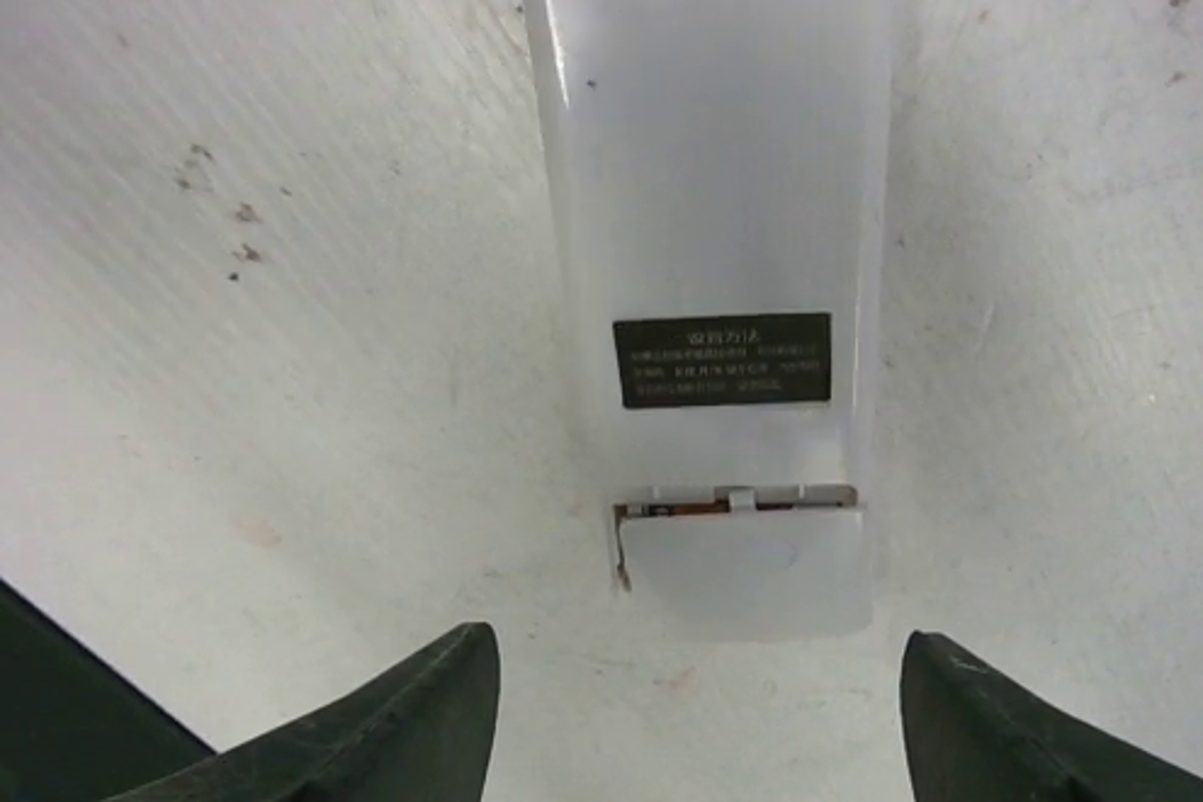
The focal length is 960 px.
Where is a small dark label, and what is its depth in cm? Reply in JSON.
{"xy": [749, 360], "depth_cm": 16.5}
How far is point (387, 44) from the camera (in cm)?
15.5
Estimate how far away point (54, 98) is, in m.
0.163
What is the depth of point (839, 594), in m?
0.195
